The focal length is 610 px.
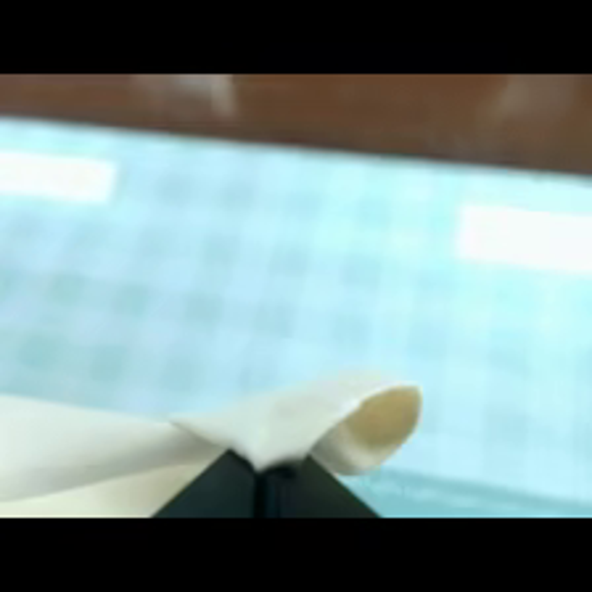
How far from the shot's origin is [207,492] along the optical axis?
0.142 metres

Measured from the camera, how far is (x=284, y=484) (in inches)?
5.94

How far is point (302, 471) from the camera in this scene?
157mm
